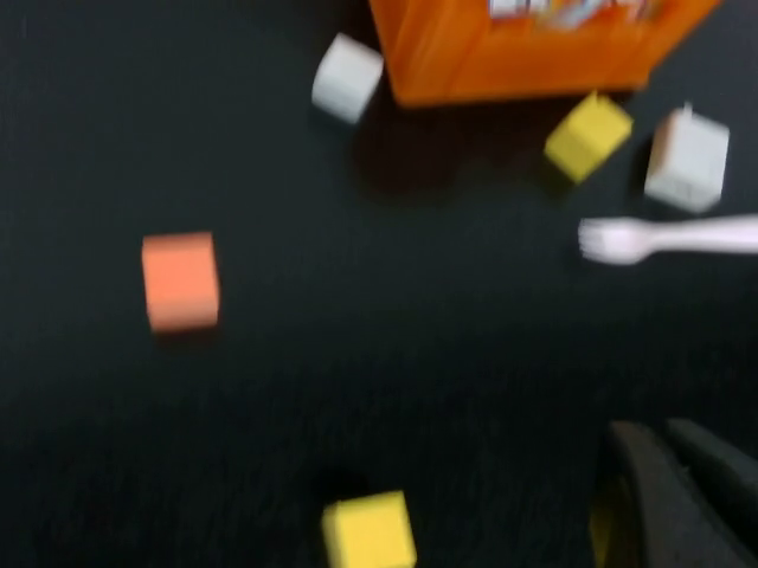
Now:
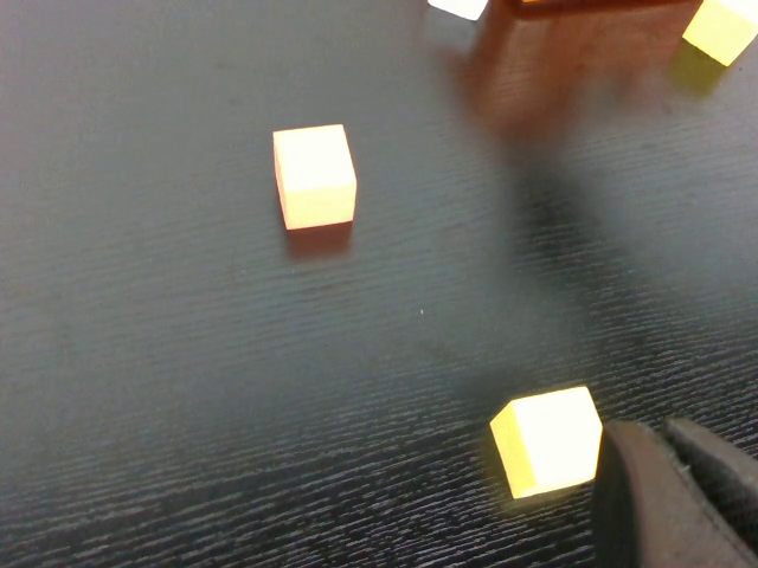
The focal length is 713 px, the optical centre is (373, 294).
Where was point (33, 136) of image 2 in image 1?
out of view
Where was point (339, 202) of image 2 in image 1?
[202, 311]
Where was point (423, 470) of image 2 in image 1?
[258, 559]
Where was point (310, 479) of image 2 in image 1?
[156, 567]
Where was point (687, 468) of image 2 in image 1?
on the gripper
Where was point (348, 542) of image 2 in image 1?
out of view
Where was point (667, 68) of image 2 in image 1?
[524, 179]
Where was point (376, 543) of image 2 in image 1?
out of view
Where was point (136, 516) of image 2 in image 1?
out of view
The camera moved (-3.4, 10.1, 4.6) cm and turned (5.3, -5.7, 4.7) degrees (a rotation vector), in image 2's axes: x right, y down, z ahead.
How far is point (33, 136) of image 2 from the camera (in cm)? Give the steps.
In image 1: out of view, so can't triangulate
Estimated depth ≈ 39.8 cm
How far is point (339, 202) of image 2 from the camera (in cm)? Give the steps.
In image 1: (202, 311)
Lens distortion: small
Without the rotation = (202, 311) rotated by (-5.3, 5.7, -4.7) degrees = (279, 387)
Shift in y = 387 - 202 = 185 px
Pixels from centre = 387 - 294 = 93 px
Depth = (focal length × move down - pixels from centre × move ahead) / shift = (713 × 10.1 - 93 × 4.6) / 185 = (7201.3 - 427.8) / 185 = 6773.5 / 185 = 36.6 cm
